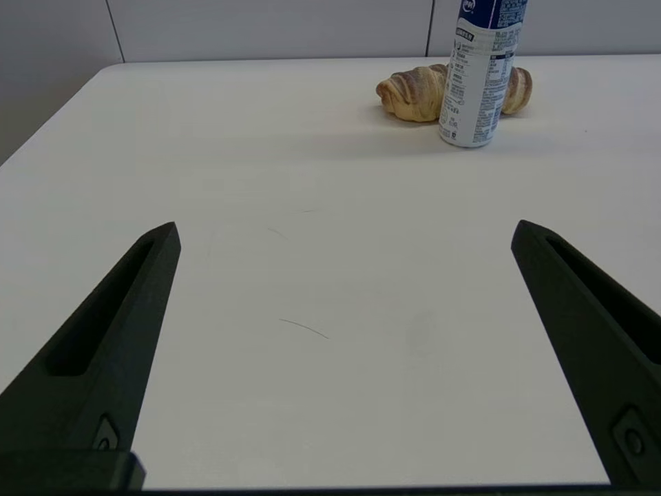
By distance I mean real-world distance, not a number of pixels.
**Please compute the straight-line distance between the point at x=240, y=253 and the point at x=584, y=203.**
25.5 cm

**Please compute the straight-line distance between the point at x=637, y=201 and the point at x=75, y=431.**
38.9 cm

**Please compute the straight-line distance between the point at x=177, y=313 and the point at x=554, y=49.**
59.0 cm

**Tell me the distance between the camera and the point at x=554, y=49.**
59.0 cm

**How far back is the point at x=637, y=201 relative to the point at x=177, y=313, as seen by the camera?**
8.3 cm

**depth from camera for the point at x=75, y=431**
6.2 cm

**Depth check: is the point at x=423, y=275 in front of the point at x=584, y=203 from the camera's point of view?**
Yes

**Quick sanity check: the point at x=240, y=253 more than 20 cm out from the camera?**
Yes

